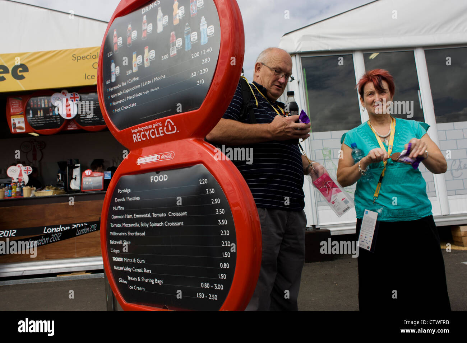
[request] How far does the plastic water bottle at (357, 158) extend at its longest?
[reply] 0.22 meters.
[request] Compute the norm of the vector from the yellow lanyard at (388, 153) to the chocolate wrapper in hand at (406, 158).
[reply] 0.13 meters.
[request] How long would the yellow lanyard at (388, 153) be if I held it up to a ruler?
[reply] 0.46 meters.
